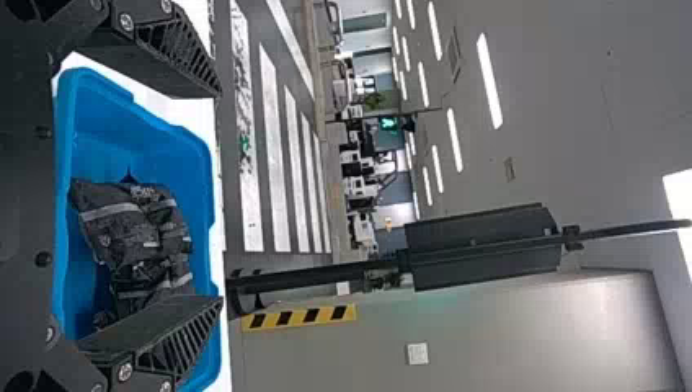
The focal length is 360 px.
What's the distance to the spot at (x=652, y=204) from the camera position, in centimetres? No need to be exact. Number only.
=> 218
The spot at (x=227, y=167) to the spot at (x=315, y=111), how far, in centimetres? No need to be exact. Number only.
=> 464
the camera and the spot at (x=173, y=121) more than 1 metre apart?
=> nope
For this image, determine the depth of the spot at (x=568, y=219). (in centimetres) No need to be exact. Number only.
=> 317
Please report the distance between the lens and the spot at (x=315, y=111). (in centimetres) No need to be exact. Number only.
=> 700
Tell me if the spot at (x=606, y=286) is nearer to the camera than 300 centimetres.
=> yep
